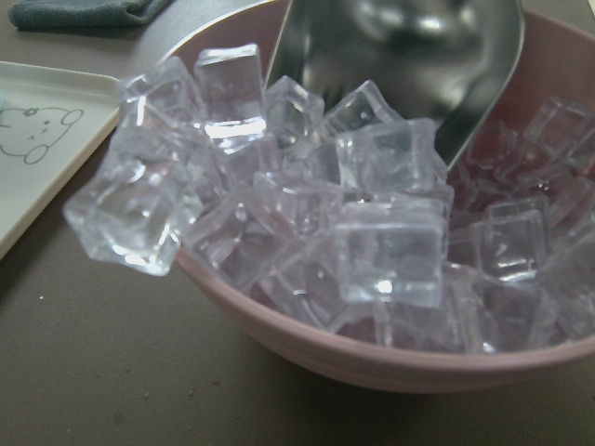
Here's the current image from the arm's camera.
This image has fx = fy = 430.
Operator: Please estimate how far the surface at x=371, y=431 lies from the surface at x=345, y=398. Tell me briefly.
Robot: About 16 mm.
Operator: does the surface at x=12, y=164 sit further than 400 mm away from the lens
Robot: no
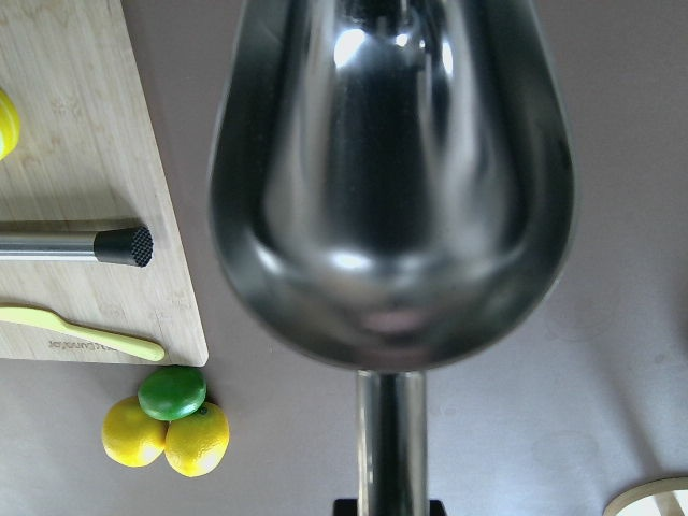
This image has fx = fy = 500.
Operator: Please estimate how far the surface at x=49, y=289 lies from the surface at x=636, y=85. Tell me briefly.
Robot: About 492 mm.
Operator: does the surface at x=157, y=283 sit further than 1000 mm away from the lens
Robot: no
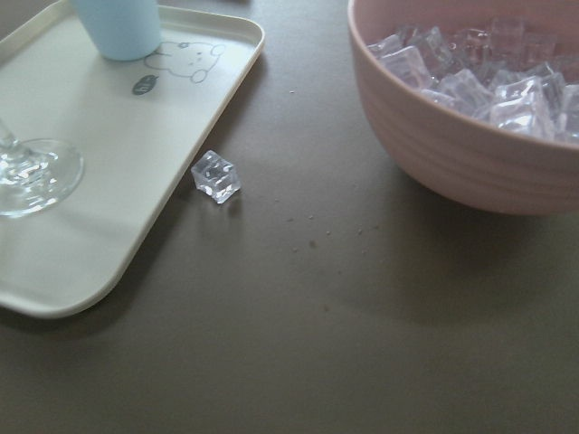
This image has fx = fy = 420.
Operator: Please estimate how far the surface at x=206, y=284 lies from the surface at x=111, y=349. Tell me briefly.
Robot: About 53 mm.
Operator: does the surface at x=206, y=284 sit further than 90 mm away from the lens
Robot: yes
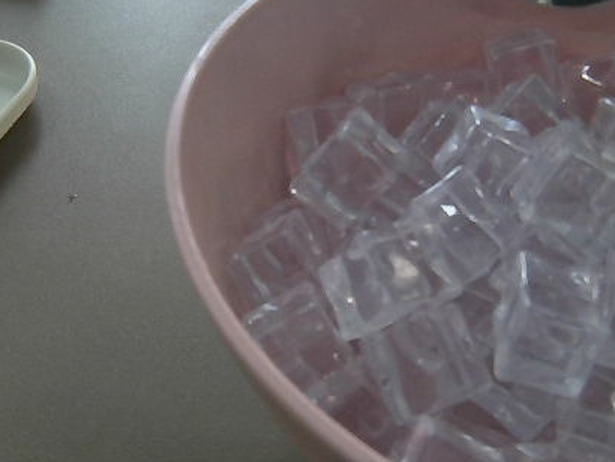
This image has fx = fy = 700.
Operator: Please estimate how far the surface at x=245, y=356 lies from the surface at x=480, y=30. Tell me briefly.
Robot: About 170 mm.
Operator: does the surface at x=0, y=360 sit further than 90 mm away from the lens
Robot: yes
